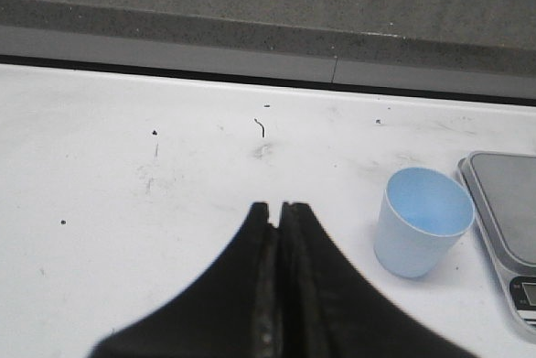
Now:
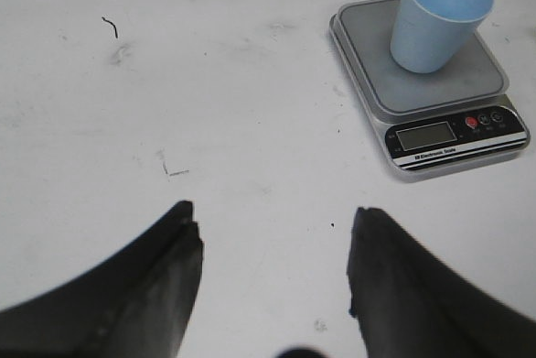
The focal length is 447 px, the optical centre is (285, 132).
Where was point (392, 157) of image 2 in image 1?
[517, 307]
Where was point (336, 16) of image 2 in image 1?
[466, 158]
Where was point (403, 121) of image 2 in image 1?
[531, 274]
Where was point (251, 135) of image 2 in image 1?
[368, 249]
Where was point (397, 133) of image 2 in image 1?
[523, 284]
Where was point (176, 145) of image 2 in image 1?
hidden
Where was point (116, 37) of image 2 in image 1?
[263, 136]
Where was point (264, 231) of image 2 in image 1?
hidden
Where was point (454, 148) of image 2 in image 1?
out of view
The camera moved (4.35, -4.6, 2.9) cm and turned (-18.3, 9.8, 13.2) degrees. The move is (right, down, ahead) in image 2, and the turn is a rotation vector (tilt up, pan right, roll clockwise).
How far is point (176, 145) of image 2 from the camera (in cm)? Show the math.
In image 1: hidden, so can't triangulate
Depth ≈ 41.6 cm
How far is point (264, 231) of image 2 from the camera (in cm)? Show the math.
In image 1: hidden, so can't triangulate
Depth ≈ 38.1 cm
